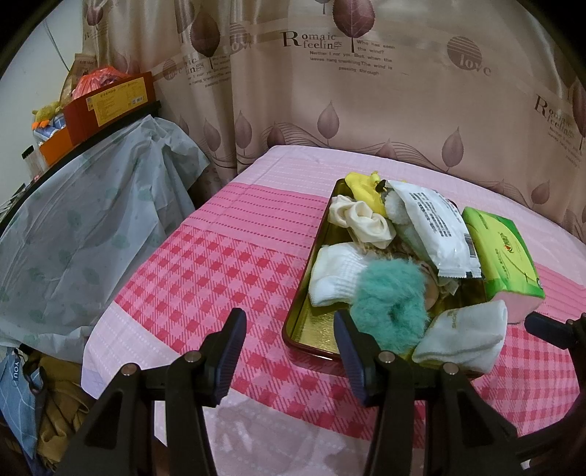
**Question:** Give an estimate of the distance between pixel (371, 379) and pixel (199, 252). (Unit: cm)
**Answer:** ~26.7cm.

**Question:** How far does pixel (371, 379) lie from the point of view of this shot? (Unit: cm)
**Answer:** ~6.5cm.

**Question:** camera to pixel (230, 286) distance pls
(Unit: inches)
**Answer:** ~9.5in.

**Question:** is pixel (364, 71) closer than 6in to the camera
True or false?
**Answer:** False.

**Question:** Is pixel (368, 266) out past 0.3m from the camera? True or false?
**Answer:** False.

